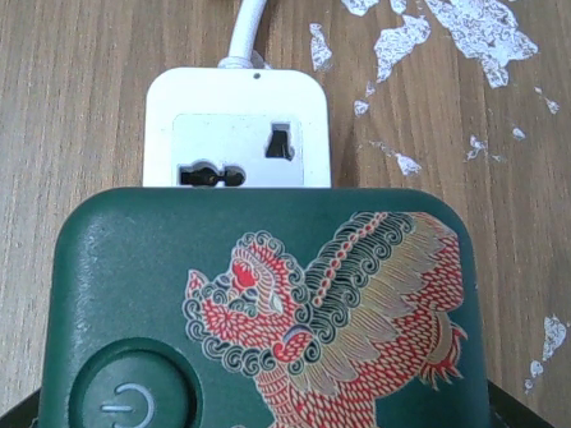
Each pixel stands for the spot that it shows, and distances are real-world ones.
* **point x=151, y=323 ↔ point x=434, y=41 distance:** 15.8 cm
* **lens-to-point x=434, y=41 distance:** 18.1 cm
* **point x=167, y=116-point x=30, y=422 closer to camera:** point x=30, y=422
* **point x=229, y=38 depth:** 17.1 cm
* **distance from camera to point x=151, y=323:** 6.0 cm
